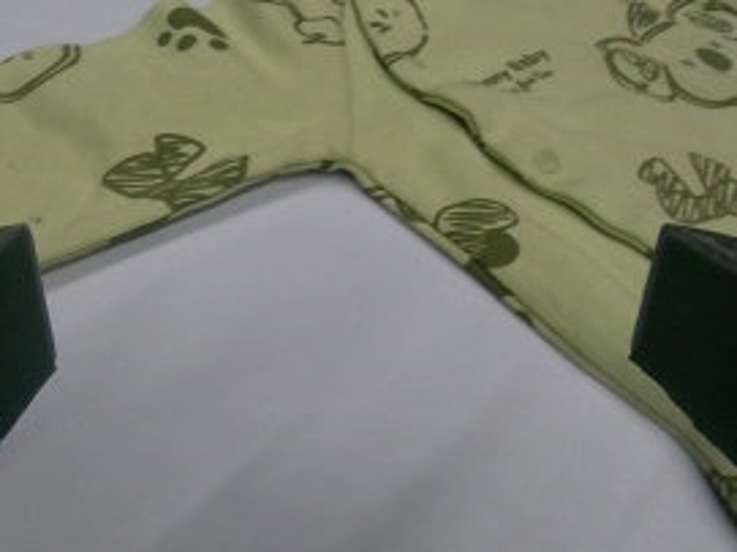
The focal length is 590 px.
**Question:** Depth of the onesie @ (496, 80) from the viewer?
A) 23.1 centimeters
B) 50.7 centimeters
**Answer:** A)

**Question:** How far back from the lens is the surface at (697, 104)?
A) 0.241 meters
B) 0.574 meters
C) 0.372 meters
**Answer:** A)

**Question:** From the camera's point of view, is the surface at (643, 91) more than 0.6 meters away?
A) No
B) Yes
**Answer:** A)

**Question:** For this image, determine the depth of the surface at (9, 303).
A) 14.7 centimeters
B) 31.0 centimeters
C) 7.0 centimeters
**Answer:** C)

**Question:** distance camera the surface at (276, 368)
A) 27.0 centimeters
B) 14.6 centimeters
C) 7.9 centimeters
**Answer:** B)

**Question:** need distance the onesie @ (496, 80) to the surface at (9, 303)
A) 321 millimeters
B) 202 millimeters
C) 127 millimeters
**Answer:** B)

